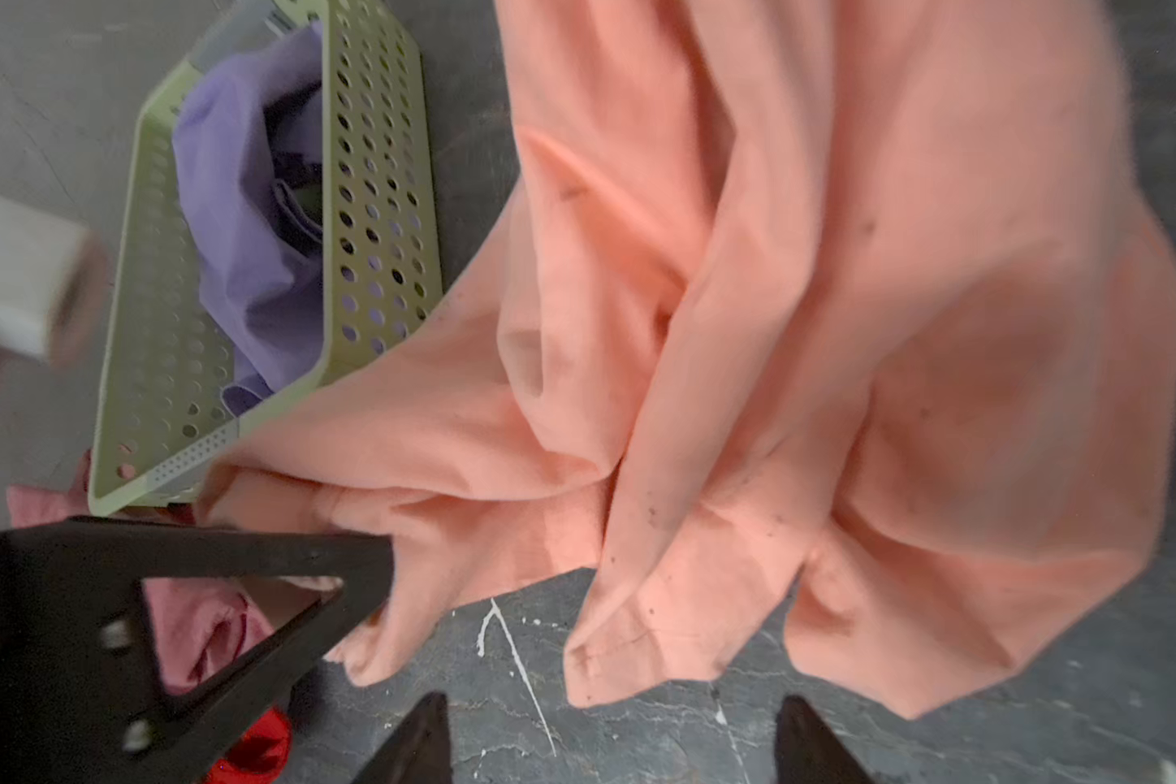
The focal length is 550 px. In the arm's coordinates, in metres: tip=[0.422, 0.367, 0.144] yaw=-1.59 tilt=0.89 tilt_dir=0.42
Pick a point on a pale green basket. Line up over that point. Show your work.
Pale green basket: pixel (162, 423)
Going straight down, the gripper lands at: (764, 650)
Gap right in the picture ~ -0.350 m
Gap up in the picture ~ 0.116 m
Picture right, in the arm's axes = (cos(yaw), sin(yaw)) = (cos(-1.59), sin(-1.59)) = (-0.019, -1.000)
Picture up, in the arm's axes = (-sin(yaw), cos(yaw)) = (1.000, -0.019)
Move = gap right * picture right + gap up * picture up = -0.350 * (-0.019, -1.000) + 0.116 * (1.000, -0.019) = (0.123, 0.348) m
Goal = tip + move = (0.422, 0.367) + (0.123, 0.348) = (0.545, 0.715) m
Distance to move = sqrt(0.123**2 + 0.348**2) = 0.369 m
Lined up before moving (within 0.02 m)? 0.369 >= 0.02, so no
